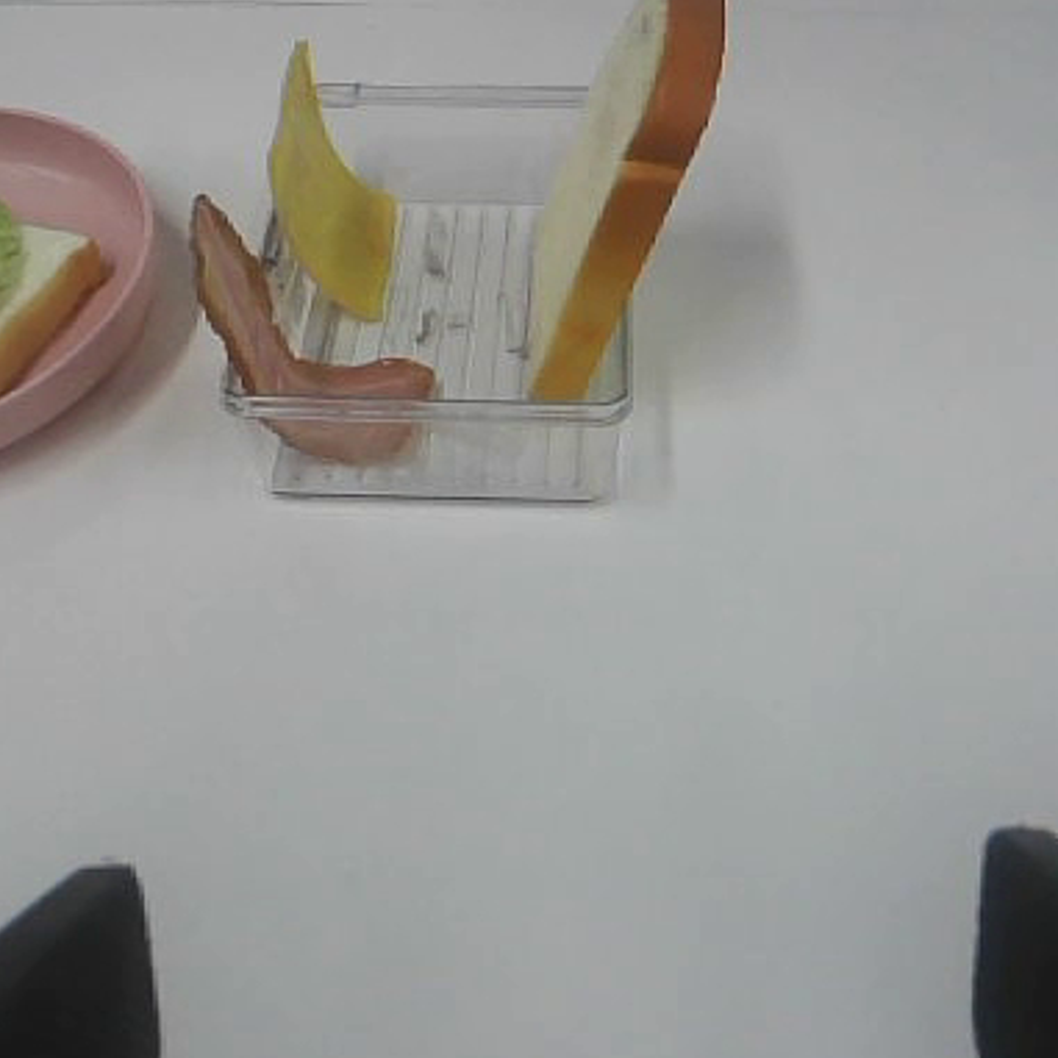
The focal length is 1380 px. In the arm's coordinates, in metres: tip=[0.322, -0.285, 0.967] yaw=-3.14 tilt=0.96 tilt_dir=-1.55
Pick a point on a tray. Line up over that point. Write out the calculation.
Tray: pixel (437, 454)
Spot straight below the gripper: below the picture
Error right in the picture ≈ -0.034 m
Error up in the picture ≈ 0.254 m
Picture right, in the arm's axes = (cos(yaw), sin(yaw)) = (cos(-3.14), sin(-3.14)) = (-1.000, -0.002)
Picture up, in the arm's axes = (-sin(yaw), cos(yaw)) = (0.002, -1.000)
Move = error right × picture right + error up × picture up = -0.034 × (-1.000, -0.002) + 0.254 × (0.002, -1.000) = (0.035, -0.254) m
Target = tip + move = (0.322, -0.285) + (0.035, -0.254) = (0.357, -0.539) m
Length of the move = √(0.035² + (-0.254)²) = 0.256 m
Lined up to begin with (within 0.02 m)? 0.256 ≥ 0.02, so no
